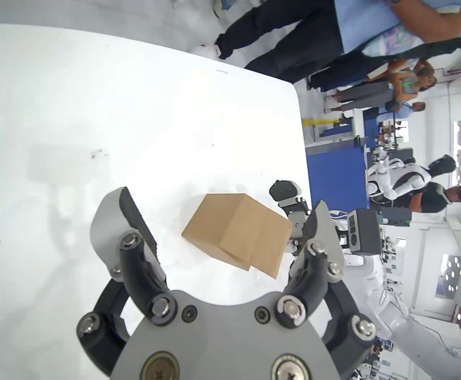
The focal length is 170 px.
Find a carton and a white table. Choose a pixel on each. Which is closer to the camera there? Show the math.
Carton: at (234, 230), depth ≈ 21.3 cm
White table: at (107, 108), depth ≈ 19.0 cm
Compare the depths: 19.0 < 21.3
Closer to the camera: white table
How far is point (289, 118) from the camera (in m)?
0.513
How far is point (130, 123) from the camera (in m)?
0.208
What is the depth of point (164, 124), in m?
0.239
